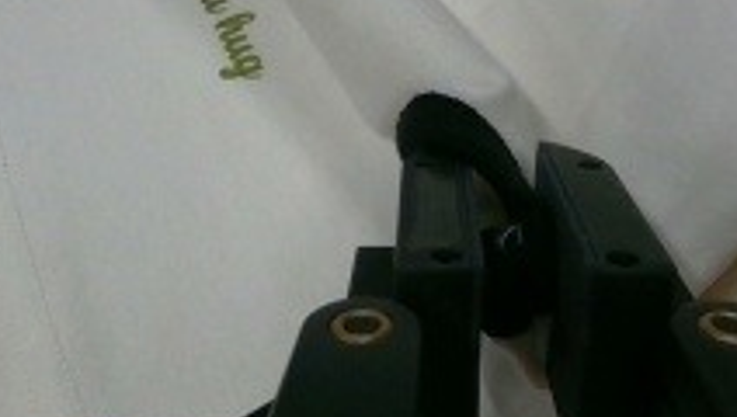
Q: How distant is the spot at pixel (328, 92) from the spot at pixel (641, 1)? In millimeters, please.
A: 61 millimeters
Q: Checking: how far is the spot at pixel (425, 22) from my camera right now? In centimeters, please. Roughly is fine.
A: 12 centimeters
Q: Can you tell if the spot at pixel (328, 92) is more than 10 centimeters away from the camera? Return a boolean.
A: True
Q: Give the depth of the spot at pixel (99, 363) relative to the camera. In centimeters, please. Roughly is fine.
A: 13 centimeters
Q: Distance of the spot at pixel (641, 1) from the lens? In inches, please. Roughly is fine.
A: 5 inches
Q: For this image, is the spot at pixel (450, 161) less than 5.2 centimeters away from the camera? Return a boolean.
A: False
